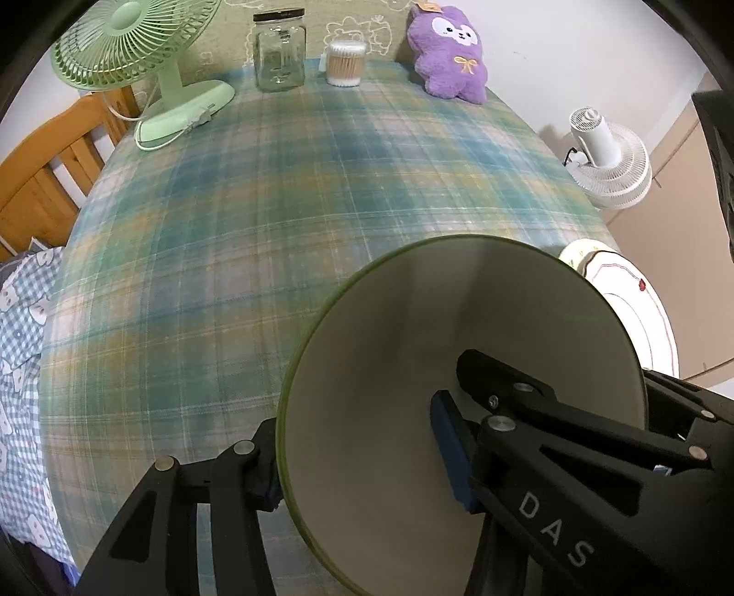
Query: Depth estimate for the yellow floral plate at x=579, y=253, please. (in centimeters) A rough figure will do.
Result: 18 centimeters
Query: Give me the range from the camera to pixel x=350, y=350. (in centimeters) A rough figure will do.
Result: 9 centimeters
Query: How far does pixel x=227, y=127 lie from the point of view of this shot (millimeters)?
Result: 255 millimeters
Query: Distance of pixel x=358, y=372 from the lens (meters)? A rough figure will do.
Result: 0.10 meters
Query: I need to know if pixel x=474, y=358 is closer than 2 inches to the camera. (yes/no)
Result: No
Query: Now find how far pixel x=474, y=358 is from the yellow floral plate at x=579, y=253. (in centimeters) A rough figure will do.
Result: 17 centimeters
